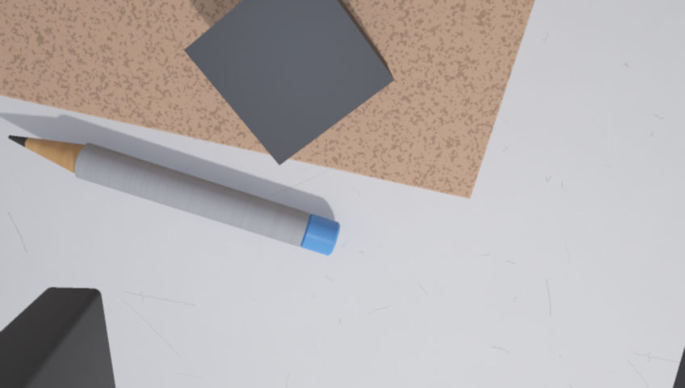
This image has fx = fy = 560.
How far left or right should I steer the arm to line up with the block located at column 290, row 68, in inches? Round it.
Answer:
1 to the left
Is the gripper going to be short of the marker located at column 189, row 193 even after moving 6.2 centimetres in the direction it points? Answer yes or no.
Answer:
Yes.
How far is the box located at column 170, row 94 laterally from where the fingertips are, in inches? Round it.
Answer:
3 to the left
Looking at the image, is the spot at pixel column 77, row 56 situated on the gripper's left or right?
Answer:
left
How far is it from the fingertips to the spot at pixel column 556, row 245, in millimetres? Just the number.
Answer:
191
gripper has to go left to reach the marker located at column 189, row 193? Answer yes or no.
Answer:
Yes.
